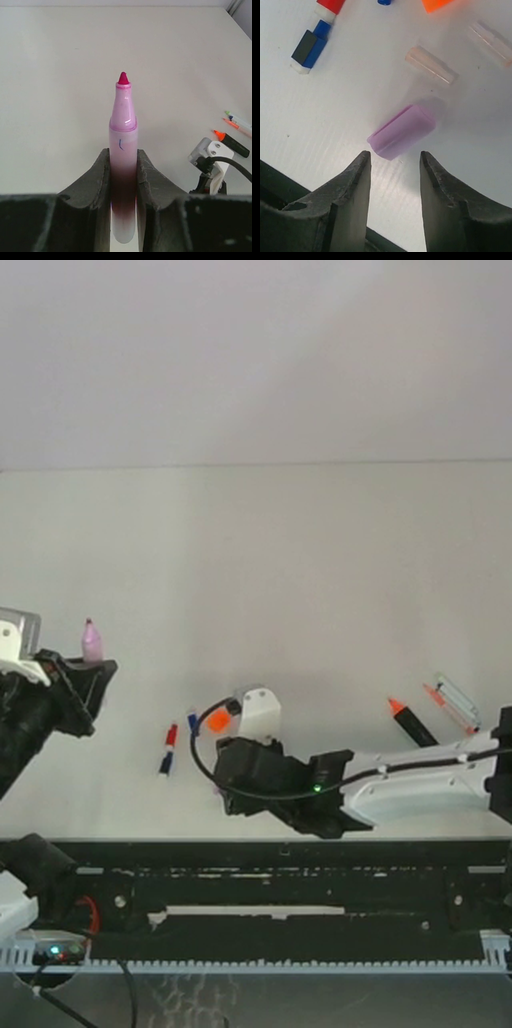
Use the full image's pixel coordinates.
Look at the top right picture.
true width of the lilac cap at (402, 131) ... 2.3 centimeters
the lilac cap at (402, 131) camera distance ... 17.0 centimeters
